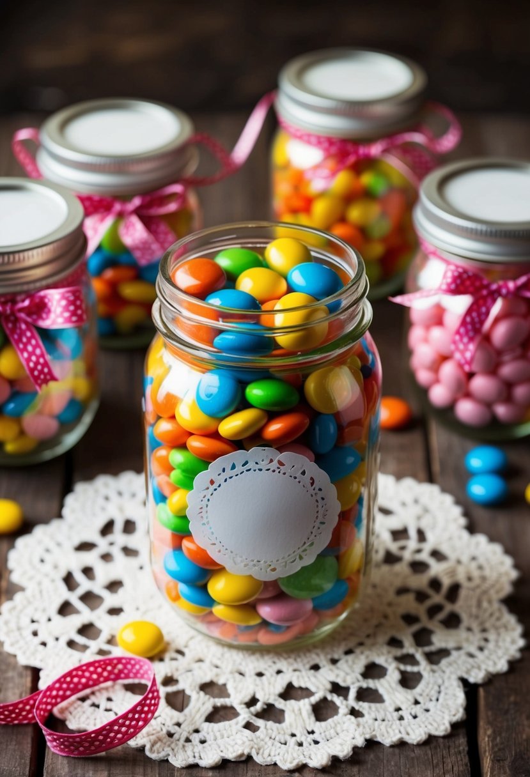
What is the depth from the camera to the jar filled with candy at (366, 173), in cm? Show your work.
Edge pixels: (374, 50), (374, 299)
Actual span across the view ~ 10.9 cm
Apparent span = 299 - 50 = 249 px
Focal length ~ 1560 px
Depth = focal length * actual span / apparent span = 1560 * 10.9 / 249 = 68.3 cm
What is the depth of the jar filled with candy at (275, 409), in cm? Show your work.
Edge pixels: (262, 221), (262, 648)
Actual span across the view ~ 13.3 cm
Apparent span = 648 - 221 = 427 px
Depth = focal length * actual span / apparent span = 1560 * 13.3 / 427 = 48.6 cm
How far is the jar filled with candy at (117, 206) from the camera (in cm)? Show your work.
Edge pixels: (110, 98), (108, 347)
Actual span across the view ~ 10.6 cm
Apparent span = sqrt((110 - 108)**2 + (347 - 98)**2) = 249 px
Depth = focal length * actual span / apparent span = 1560 * 10.6 / 249 = 66.4 cm
